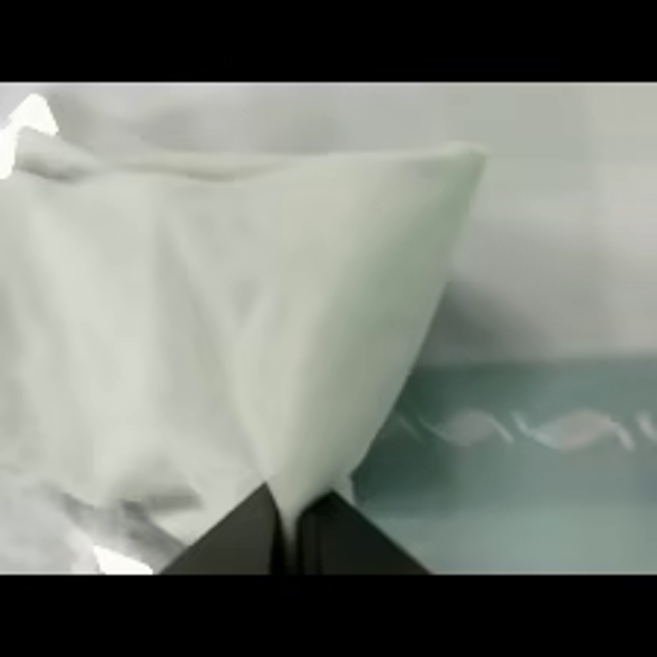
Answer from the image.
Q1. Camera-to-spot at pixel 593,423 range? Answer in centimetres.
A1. 16.5

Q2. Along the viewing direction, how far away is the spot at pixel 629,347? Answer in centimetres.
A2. 16.1

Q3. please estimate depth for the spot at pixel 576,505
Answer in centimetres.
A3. 17.5

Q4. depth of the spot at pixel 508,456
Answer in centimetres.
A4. 18.2

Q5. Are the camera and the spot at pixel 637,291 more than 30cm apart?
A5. No.

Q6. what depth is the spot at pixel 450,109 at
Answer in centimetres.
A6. 18.6

